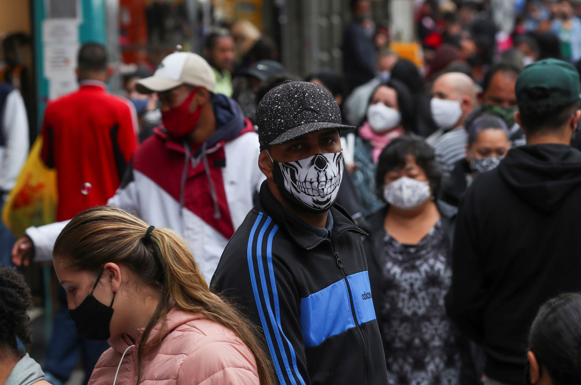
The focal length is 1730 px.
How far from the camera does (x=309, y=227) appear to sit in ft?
16.0

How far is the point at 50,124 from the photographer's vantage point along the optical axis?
1188 cm

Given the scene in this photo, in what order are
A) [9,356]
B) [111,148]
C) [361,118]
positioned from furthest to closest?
[361,118] > [111,148] > [9,356]

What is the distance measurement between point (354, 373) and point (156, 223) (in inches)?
144

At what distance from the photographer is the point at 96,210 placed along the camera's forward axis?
487cm

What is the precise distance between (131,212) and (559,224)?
6.95 ft

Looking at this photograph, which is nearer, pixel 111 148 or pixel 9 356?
pixel 9 356

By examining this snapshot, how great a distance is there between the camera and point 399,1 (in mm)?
42833

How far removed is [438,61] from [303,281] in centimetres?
1453

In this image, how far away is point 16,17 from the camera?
50.1 ft

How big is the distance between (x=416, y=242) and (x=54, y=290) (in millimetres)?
6355

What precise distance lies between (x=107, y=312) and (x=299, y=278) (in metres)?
0.52

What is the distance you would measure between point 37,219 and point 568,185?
586cm

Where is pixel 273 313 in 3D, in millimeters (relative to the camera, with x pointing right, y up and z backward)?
(-46, -320, -4569)

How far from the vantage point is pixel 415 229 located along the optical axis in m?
8.49

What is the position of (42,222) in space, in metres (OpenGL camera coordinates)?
(-1.71, -0.20, -11.87)

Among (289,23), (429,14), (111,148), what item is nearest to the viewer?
(111,148)

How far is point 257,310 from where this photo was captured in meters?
4.61

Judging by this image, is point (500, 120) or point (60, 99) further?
point (60, 99)

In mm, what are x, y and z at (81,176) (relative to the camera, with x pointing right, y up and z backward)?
(-1420, 112, -11724)

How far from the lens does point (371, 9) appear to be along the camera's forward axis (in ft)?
125

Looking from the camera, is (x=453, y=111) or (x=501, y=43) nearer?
(x=453, y=111)

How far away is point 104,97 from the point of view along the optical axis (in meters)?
11.8
